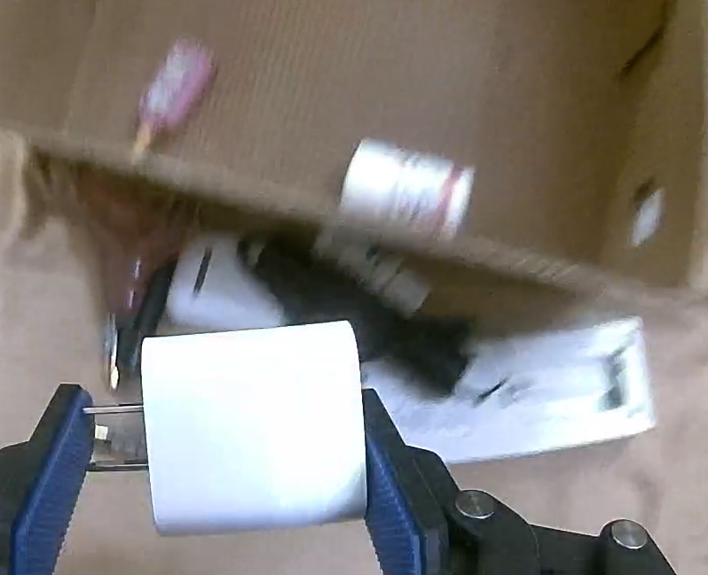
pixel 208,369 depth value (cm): 10
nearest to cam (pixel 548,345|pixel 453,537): pixel 453,537
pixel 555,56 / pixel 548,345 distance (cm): 13
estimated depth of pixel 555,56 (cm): 23
